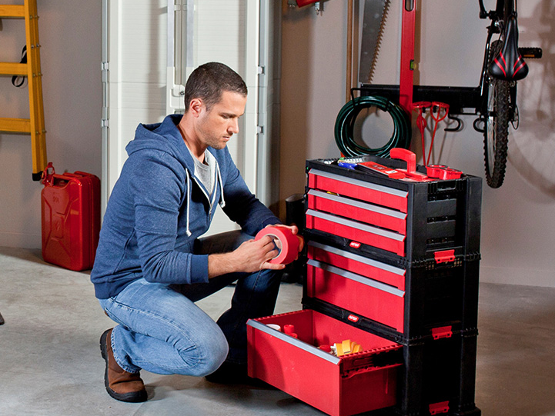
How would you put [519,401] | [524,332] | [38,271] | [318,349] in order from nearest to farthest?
[318,349] < [519,401] < [524,332] < [38,271]

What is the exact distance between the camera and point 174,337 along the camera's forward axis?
287 cm

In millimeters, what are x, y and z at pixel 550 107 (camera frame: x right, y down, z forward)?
(1424, -526, 4656)

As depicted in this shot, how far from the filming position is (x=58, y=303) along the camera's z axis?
424 centimetres

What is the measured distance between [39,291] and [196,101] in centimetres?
193

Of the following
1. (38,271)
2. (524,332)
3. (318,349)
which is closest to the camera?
(318,349)

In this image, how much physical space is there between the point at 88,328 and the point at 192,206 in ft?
3.70

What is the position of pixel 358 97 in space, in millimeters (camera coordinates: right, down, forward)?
(440, -605, 4823)

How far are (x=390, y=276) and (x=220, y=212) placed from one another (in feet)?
6.77

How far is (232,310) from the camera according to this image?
326cm

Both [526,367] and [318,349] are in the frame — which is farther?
[526,367]

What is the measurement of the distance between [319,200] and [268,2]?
1792 millimetres

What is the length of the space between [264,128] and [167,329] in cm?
194

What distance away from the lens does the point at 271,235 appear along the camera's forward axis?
290 cm

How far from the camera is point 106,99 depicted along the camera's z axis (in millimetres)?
4666

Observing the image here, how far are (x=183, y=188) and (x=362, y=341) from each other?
2.61ft

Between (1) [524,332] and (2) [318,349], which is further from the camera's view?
(1) [524,332]

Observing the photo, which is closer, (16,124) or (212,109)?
(212,109)

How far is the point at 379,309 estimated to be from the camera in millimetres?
2825

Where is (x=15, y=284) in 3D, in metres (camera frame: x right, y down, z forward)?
(-1.38, 0.40, 4.55)

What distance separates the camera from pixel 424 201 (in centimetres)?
264

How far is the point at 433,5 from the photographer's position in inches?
185

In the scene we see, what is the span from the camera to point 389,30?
477cm
